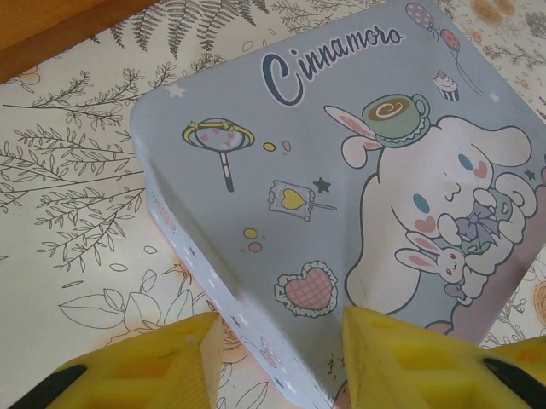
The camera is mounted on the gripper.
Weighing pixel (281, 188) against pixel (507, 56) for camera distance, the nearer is pixel (281, 188).
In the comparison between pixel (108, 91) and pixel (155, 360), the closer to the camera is pixel (155, 360).
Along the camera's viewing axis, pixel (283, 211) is 106mm out.
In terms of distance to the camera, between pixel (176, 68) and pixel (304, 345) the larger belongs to pixel (176, 68).
